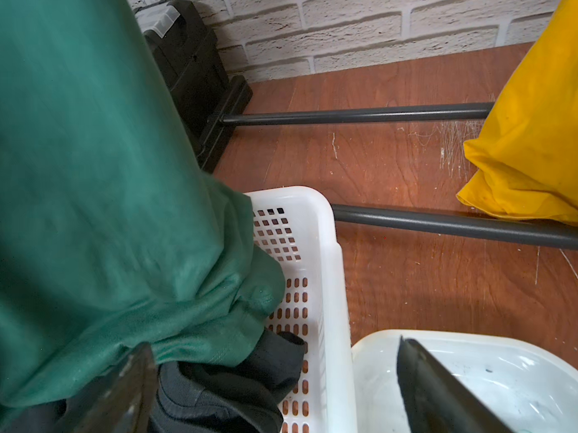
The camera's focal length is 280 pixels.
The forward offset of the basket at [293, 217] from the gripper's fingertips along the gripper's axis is 7.0 in.
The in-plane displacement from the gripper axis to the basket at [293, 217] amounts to 0.5 in right and 2.1 in down.
